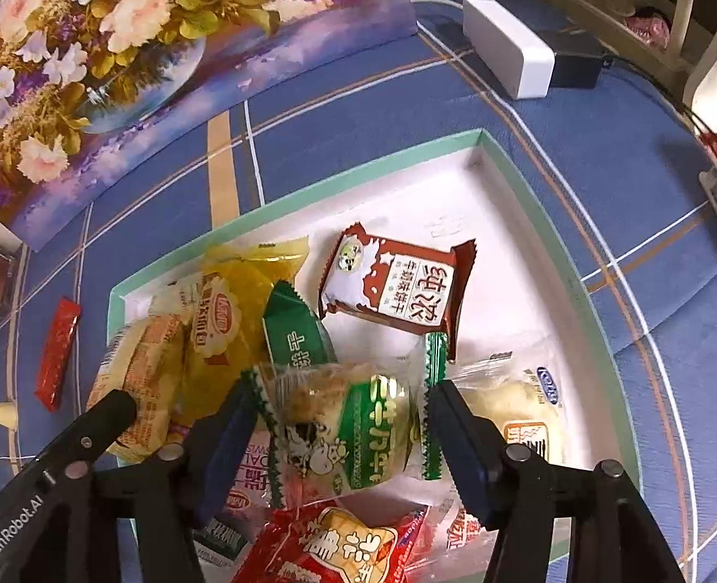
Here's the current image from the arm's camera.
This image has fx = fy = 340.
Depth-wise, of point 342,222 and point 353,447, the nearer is point 353,447.
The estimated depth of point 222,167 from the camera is 26.9 centimeters.
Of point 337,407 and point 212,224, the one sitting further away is point 212,224.
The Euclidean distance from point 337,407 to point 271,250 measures 11.3 centimeters.
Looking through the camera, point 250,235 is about 21.6 centimeters away.
